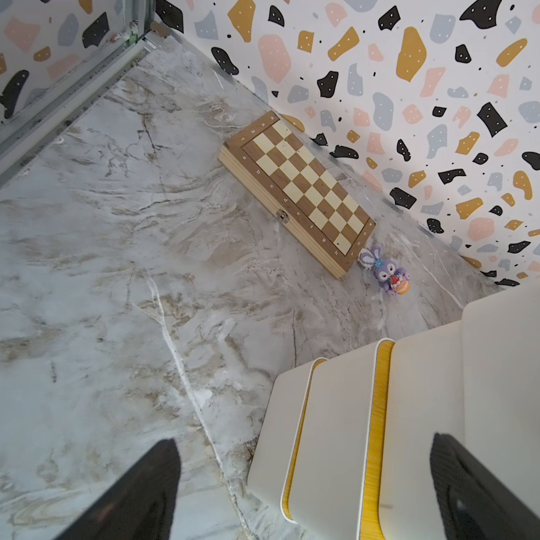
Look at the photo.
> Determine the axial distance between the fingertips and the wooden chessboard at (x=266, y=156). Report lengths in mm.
400 mm.
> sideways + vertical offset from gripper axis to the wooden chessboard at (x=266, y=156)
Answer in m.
Left 0.060 m, then up 0.041 m.
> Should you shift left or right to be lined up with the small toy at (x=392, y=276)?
Right.
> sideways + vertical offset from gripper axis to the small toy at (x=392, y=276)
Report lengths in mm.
Right 136 mm, then down 127 mm.
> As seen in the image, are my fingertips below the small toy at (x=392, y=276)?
Yes.
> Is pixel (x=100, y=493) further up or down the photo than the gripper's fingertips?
Down.
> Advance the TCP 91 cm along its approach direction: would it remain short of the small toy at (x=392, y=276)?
No.
